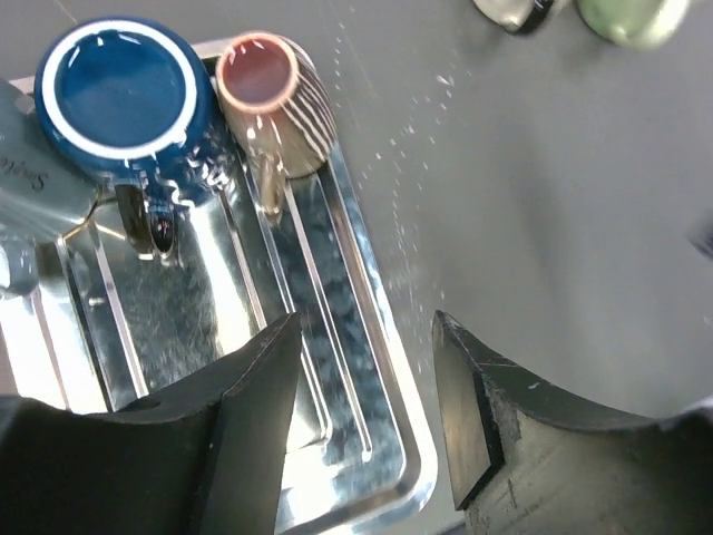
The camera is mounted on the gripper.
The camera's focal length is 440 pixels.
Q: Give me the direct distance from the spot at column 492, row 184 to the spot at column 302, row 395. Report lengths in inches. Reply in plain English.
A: The segment joining the spot at column 492, row 184 and the spot at column 302, row 395 has a length of 8.3in.
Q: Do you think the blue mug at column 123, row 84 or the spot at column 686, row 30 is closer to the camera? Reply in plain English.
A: When the blue mug at column 123, row 84 and the spot at column 686, row 30 are compared by distance to the camera, the closer is the blue mug at column 123, row 84.
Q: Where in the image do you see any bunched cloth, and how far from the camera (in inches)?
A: No bunched cloth in view, so I can't say.
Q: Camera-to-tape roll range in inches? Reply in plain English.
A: I don't see any tape roll in this image.
